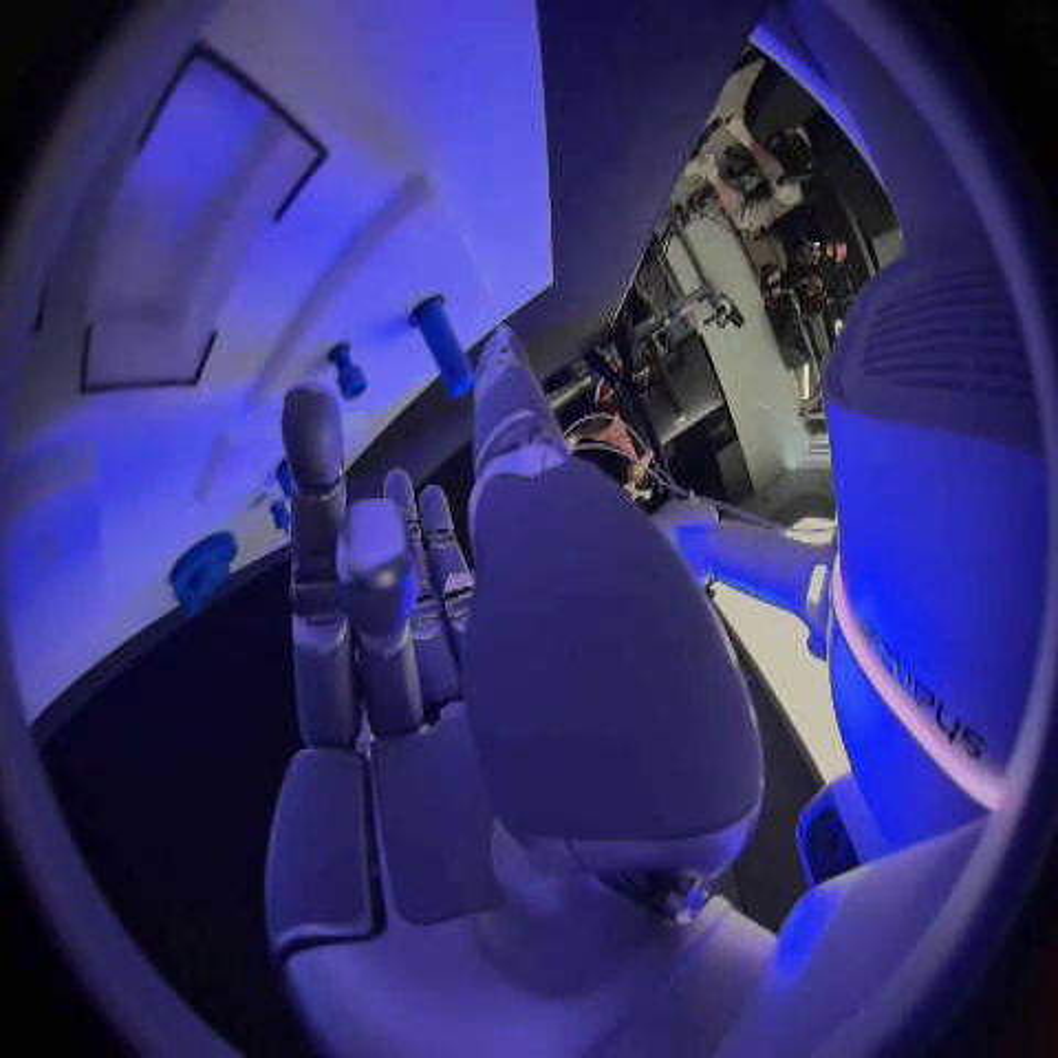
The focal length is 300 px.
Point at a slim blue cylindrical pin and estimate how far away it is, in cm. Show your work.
Pixel: (430, 318)
Edge pixels: (423, 303), (468, 392)
Size in pixels = √((468 − 423)² + (392 − 303)²) = 100 px
True size ≈ 4.7 cm
Distance from the camera = focal length × true size ÷ size in pixels = 300 × 4.7 ÷ 100 = 14.1 cm
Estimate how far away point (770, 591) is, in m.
0.35
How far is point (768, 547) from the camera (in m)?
0.36
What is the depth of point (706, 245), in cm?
184.5
